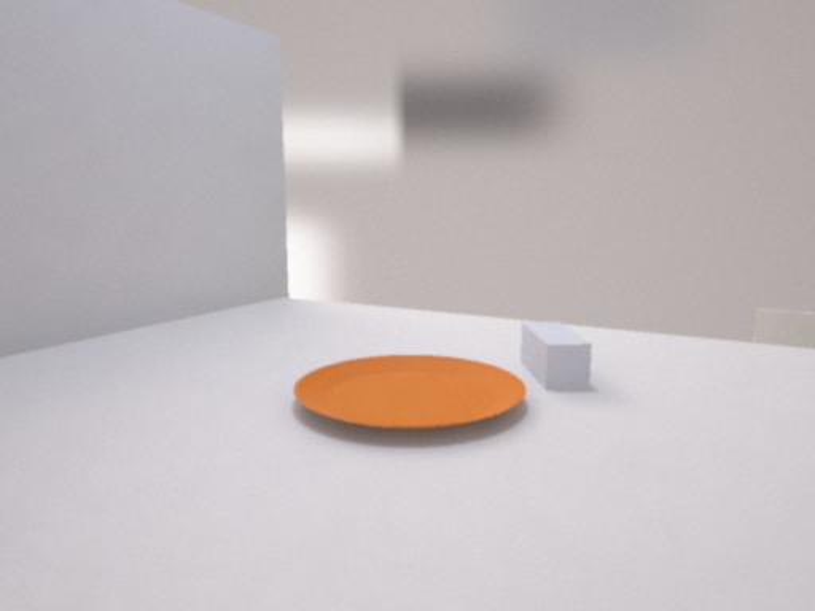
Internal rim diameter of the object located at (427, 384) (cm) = 18
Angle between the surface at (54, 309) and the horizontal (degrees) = 90
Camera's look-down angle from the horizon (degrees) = 10
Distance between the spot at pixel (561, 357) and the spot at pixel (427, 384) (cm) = 11
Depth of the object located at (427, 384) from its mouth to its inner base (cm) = 1
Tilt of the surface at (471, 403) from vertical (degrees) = 90
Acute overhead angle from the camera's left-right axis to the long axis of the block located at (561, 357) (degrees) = 87
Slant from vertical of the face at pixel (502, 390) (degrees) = 66
